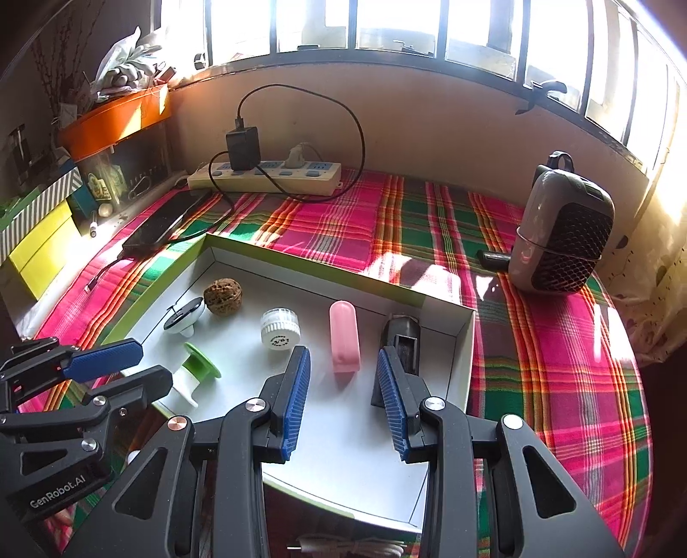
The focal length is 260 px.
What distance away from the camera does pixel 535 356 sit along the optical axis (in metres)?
0.179

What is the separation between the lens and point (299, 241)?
27.5 centimetres

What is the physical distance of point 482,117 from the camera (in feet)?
1.023

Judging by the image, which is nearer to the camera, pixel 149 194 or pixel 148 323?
pixel 148 323

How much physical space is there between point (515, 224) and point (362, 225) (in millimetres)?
248

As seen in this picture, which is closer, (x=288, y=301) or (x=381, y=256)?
(x=288, y=301)

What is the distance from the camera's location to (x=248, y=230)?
0.949 feet

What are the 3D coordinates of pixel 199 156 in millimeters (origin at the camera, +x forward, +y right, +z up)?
(461, -309, 284)

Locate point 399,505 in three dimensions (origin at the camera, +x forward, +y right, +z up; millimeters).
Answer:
(111, 34, -125)

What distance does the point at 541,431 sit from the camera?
13.3cm

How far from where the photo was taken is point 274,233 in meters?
0.282

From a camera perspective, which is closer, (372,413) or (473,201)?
(372,413)

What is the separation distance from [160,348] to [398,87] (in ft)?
1.492

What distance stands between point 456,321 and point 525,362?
8.0 centimetres

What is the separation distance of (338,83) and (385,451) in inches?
18.52

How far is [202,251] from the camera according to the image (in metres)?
0.224

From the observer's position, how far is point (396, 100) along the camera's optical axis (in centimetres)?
33.5

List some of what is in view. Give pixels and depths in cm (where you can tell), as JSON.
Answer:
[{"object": "brown walnut", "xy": [223, 296], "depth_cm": 18.8}, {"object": "grey speaker", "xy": [563, 232], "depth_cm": 17.0}, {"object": "white cap", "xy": [280, 329], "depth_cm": 16.5}, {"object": "green-and-white spool", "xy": [196, 378], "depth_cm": 14.6}, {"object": "pink clip", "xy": [344, 341], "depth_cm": 16.4}, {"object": "orange tray", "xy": [116, 120]}]
